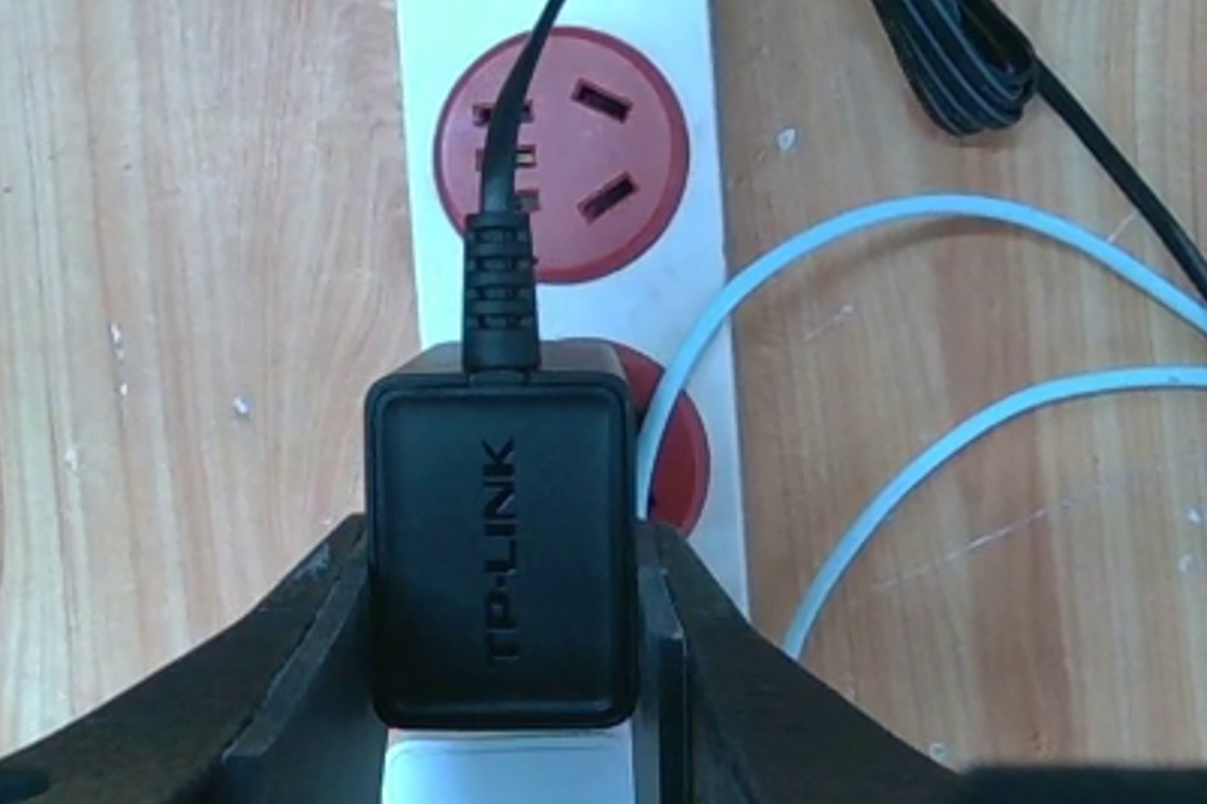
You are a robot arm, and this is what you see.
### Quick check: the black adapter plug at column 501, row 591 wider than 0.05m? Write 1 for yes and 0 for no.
0

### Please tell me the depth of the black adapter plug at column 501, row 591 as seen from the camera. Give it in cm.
12.5

